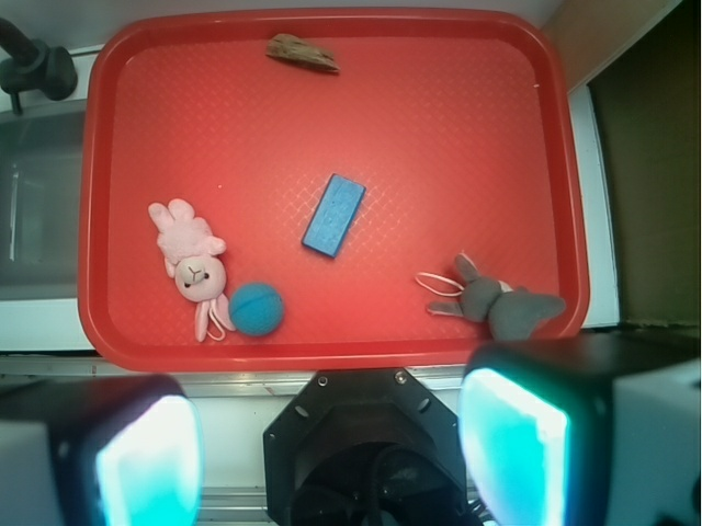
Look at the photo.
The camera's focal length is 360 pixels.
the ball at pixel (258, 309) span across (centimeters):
3.7
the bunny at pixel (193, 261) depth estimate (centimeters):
25.8
